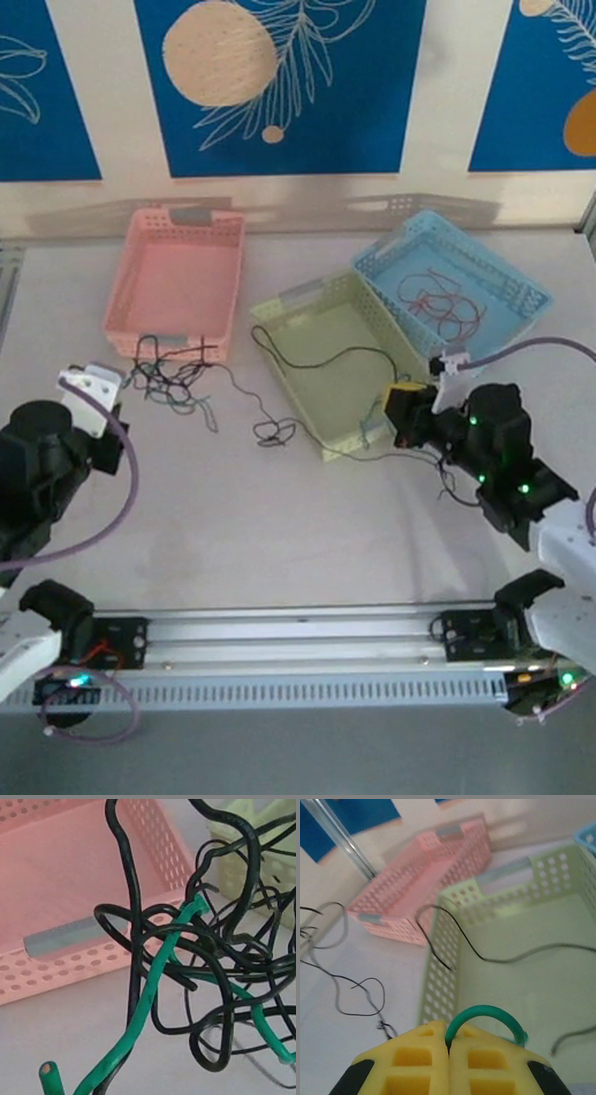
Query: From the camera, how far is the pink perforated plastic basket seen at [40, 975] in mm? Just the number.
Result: 376
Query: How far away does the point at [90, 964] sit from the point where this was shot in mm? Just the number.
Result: 387
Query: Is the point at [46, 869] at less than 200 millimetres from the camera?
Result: No
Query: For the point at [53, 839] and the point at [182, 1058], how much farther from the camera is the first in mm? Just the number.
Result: 185
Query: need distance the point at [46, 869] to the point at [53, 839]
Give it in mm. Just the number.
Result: 53
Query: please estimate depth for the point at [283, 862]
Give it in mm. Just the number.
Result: 378
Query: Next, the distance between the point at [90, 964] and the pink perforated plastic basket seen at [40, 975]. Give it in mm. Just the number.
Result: 44
